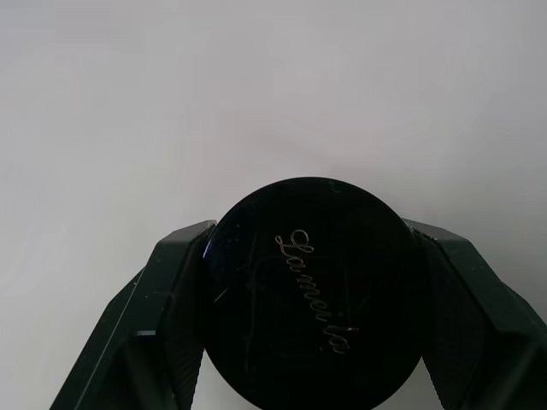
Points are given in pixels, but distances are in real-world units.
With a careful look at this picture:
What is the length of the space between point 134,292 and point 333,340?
1.58 inches

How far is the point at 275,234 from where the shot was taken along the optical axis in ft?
0.235

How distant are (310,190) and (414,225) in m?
0.029

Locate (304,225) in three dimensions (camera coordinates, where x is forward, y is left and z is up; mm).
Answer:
(72, -7, -5)

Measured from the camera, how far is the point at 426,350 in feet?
0.232

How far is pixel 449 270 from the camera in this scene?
6.3cm

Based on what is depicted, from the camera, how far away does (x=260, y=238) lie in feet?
0.236

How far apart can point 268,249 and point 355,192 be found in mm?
22

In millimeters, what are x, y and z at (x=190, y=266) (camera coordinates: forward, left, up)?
(67, 16, -13)

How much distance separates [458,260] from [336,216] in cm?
2.5

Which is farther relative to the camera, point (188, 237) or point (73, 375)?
point (188, 237)

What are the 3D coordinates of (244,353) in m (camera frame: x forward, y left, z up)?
(0.070, 0.006, -0.031)

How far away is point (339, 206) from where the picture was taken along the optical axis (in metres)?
0.072

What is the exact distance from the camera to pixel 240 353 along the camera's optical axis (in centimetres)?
7.0

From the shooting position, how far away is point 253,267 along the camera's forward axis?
0.233 ft

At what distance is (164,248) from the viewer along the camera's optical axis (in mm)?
70

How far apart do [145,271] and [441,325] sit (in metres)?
0.059

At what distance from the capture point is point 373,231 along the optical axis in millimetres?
71
